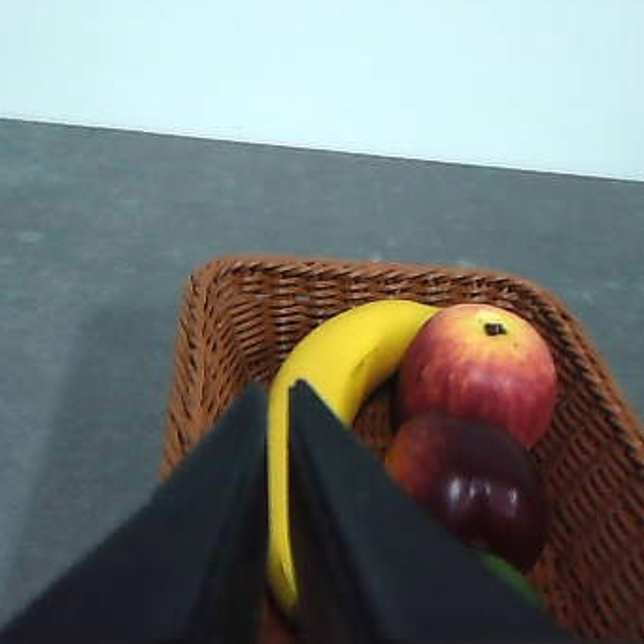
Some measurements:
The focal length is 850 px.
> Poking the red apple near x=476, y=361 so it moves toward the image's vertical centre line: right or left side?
Right
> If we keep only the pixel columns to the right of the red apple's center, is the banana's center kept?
No
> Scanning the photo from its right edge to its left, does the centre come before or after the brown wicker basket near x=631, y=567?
After
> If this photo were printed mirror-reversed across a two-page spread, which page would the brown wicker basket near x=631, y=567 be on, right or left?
Left
